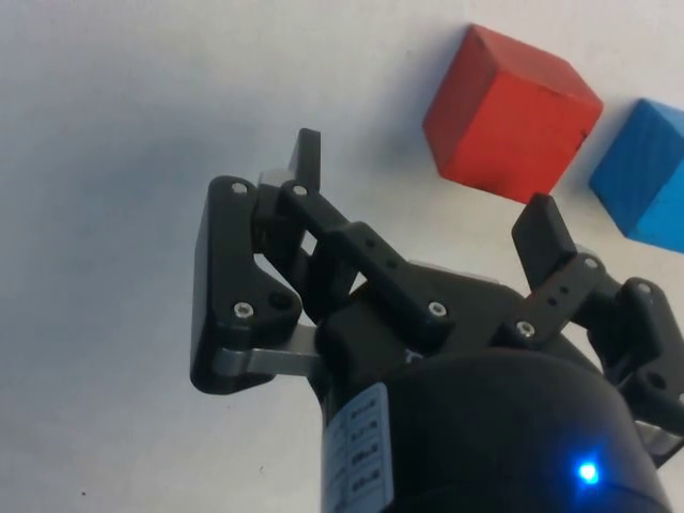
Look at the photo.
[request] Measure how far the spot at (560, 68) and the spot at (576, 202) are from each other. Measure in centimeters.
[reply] about 9.0 centimeters
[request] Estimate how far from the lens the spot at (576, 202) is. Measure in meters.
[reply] about 0.342 meters
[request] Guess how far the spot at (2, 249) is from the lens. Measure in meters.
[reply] about 0.340 meters
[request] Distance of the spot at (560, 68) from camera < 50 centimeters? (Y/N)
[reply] Y
